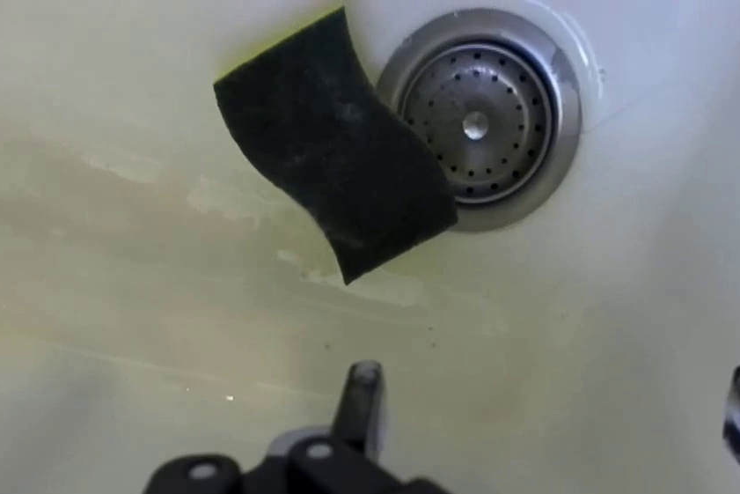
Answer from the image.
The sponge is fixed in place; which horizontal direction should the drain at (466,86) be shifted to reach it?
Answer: left
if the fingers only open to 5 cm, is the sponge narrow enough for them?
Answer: No.
